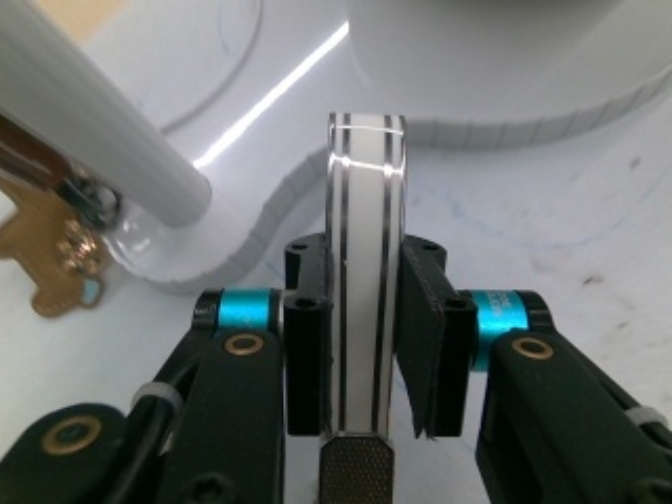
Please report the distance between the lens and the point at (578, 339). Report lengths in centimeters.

about 13.3 centimeters

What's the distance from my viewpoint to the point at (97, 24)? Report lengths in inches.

about 7.5 inches

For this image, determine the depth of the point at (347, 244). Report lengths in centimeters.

about 9.2 centimeters

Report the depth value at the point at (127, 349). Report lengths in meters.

about 0.150 meters

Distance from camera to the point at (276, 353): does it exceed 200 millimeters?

no

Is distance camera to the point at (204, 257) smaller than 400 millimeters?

yes

